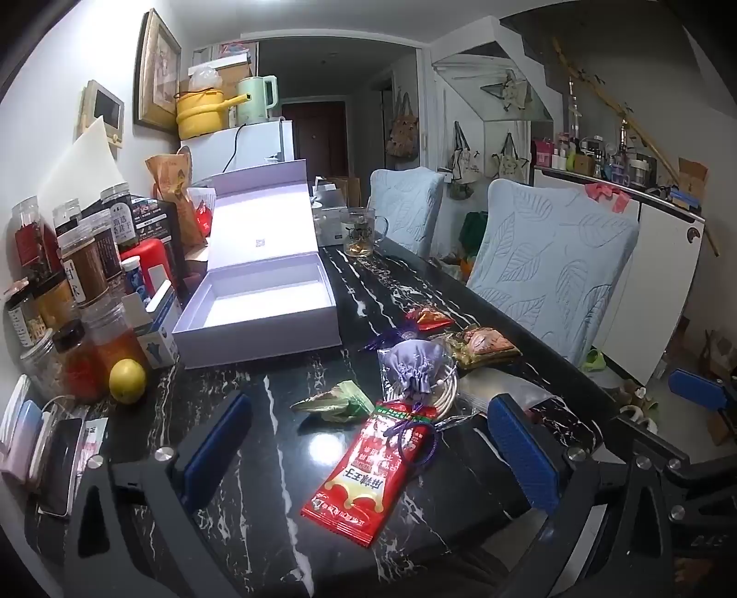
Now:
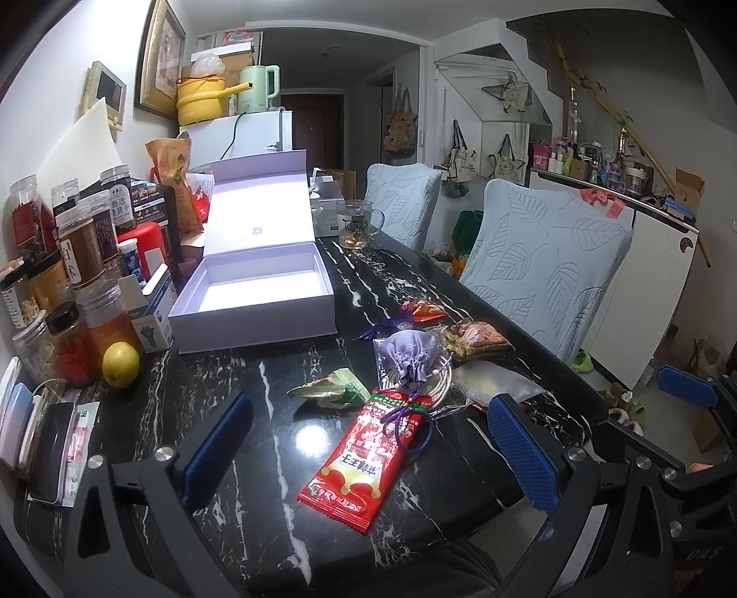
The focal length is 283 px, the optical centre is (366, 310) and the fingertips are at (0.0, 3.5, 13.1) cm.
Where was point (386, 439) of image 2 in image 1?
[389, 452]
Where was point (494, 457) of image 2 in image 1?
[502, 468]
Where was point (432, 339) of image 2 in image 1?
[436, 348]
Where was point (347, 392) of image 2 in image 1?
[351, 405]
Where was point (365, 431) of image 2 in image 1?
[368, 444]
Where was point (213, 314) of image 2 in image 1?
[217, 330]
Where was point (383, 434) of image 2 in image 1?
[387, 447]
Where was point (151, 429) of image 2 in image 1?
[158, 444]
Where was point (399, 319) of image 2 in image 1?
[404, 328]
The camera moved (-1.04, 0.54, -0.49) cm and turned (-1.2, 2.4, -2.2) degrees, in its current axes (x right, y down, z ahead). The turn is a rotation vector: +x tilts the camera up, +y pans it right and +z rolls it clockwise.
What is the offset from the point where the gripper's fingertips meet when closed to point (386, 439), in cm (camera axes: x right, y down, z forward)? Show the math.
Same point in image 1: (389, 452)
Lens distortion: small
With the camera's turn undone = (389, 452) rotated by (1.2, -2.4, 2.2) degrees = (372, 445)
Disparity in x = 372 - 386 = -14 px
Pixels from centre = 372 - 366 = 6 px
Depth = (focal length · move right - pixels from centre · move ahead) / disparity = (283 · (-1.04) - 6 · (-0.49)) / (-14) = (-294.32 - (-2.94)) / (-14) = -291.38 / (-14) = 20.8 cm
Right of the camera ≈ 1.6 cm
Down from the camera ≈ 10.2 cm
Offset = (right, down, depth) - fingertips = (1.6, 10.2, 20.8) - (0.0, 3.5, 13.1) = (1.6, 6.7, 7.7) cm
Would the fingertips close on that exact spot? no
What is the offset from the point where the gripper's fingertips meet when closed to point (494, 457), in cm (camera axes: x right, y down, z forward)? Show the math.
Same point in image 1: (502, 468)
Lens distortion: too large to triangulate
Depth ≈ 21.1 cm
Right of the camera ≈ 11.4 cm
Down from the camera ≈ 13.1 cm
Offset = (right, down, depth) - fingertips = (11.4, 13.1, 21.1) - (0.0, 3.5, 13.1) = (11.4, 9.6, 8.0) cm
Would the fingertips close on that exact spot? no
